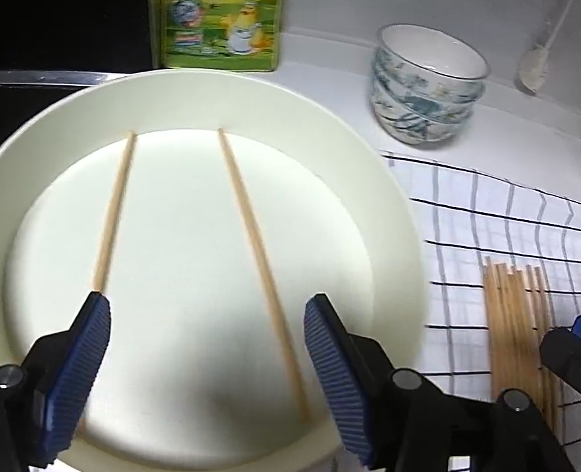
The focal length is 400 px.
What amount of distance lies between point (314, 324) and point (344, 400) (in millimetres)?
30

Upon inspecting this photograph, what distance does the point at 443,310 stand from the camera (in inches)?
12.50

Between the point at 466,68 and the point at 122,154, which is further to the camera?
the point at 466,68

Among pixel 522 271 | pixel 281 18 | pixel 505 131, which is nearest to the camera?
pixel 522 271

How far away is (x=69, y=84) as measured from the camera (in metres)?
0.366

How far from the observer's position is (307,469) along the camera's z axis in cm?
16.5

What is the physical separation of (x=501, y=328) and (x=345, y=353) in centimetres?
29.1

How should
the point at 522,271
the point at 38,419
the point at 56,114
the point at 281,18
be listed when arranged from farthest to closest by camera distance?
the point at 281,18 → the point at 522,271 → the point at 56,114 → the point at 38,419

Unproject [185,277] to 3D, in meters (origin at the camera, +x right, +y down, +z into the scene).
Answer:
(-0.069, 0.028, 0.260)

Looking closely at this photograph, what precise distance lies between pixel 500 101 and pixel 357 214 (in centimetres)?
35.1

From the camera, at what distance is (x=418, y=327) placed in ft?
0.711

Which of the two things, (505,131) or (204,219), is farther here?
(505,131)

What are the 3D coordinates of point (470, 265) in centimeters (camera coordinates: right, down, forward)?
(16.9, 3.0, 34.6)

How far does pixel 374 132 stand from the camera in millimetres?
413

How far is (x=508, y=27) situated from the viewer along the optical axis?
0.402m

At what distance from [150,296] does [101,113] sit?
0.149 m

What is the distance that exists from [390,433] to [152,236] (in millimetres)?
233

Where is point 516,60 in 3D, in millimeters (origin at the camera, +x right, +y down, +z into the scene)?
(319, -219, 440)

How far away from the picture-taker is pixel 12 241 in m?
0.240

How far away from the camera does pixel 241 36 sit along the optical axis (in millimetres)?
389

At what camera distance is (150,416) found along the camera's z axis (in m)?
0.208

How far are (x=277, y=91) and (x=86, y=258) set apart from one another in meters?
0.189
